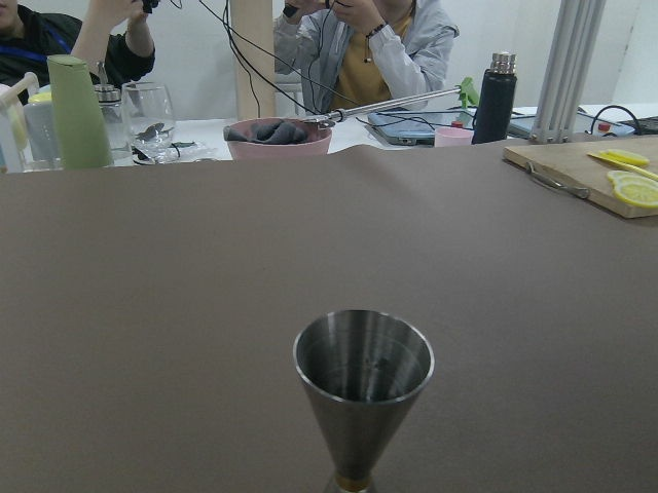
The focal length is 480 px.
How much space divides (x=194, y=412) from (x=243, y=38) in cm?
108.8

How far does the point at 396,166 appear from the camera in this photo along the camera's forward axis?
69.0 centimetres

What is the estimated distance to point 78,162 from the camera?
681 millimetres

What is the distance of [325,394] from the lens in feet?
0.475

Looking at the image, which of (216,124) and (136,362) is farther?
(216,124)

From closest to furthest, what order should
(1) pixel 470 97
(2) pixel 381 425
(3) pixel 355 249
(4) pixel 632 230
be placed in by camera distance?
(2) pixel 381 425 → (3) pixel 355 249 → (4) pixel 632 230 → (1) pixel 470 97

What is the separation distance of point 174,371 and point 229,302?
8.2cm

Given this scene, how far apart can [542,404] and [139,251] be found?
0.361 meters

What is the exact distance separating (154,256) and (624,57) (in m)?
2.647

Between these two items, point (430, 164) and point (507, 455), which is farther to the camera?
point (430, 164)

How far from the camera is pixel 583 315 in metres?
0.384

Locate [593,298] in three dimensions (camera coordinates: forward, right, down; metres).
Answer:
(0.408, 0.225, 0.042)

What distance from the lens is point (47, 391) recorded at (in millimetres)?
294

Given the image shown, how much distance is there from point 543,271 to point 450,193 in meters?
0.195

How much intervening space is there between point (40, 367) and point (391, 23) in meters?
1.499

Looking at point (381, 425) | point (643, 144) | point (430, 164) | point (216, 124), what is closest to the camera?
point (381, 425)

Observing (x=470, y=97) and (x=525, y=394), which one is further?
(x=470, y=97)

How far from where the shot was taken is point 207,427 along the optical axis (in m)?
0.274

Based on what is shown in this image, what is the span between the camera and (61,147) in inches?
26.58

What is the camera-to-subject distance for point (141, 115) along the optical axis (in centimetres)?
70.5

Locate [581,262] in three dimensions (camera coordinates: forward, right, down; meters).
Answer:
(0.461, 0.243, 0.013)

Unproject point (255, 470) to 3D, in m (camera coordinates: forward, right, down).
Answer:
(0.251, -0.039, 0.116)

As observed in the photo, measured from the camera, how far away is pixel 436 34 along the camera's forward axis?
1493 mm
